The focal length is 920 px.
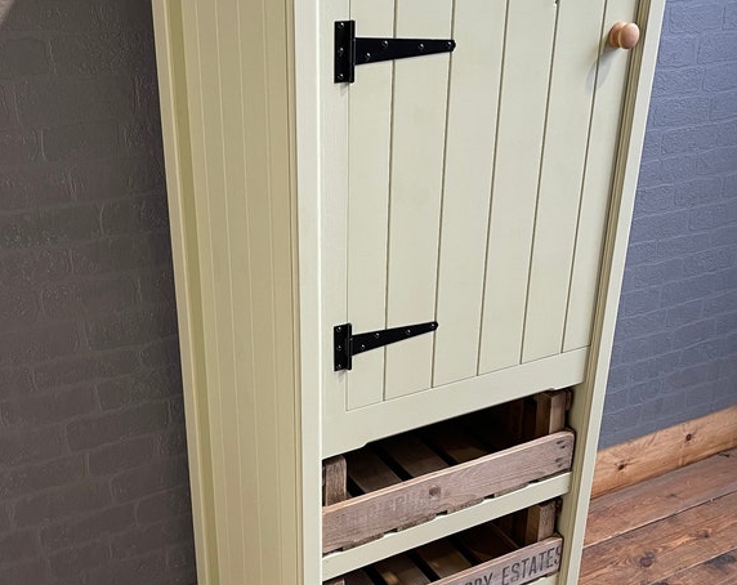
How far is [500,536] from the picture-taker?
6.23 feet

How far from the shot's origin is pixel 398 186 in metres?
1.37

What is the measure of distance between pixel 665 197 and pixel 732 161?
252 millimetres

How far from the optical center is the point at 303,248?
51.0 inches

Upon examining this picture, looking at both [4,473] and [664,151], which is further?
[664,151]

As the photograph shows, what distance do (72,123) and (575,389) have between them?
1060 millimetres

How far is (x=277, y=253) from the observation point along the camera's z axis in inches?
53.5

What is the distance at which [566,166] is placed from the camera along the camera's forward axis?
5.03ft

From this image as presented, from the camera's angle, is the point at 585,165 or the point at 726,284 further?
the point at 726,284

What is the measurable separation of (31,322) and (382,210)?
0.77 m

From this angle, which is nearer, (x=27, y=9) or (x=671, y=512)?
(x=27, y=9)

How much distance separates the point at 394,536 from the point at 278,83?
81 centimetres

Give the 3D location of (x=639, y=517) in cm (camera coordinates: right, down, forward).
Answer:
(80, 67, 272)

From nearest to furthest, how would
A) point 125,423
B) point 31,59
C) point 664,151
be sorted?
point 31,59
point 125,423
point 664,151

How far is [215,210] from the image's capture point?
5.23 ft

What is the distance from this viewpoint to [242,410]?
5.41 ft

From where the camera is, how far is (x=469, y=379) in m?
1.59

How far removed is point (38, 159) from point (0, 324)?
319 millimetres

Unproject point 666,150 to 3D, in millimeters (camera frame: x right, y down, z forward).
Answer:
(795, -379, 2467)

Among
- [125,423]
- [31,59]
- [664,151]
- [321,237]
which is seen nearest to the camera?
[321,237]

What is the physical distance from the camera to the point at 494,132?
4.69ft

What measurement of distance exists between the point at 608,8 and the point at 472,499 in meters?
0.88

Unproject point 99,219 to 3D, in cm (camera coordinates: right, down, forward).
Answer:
(-51, -14, 173)
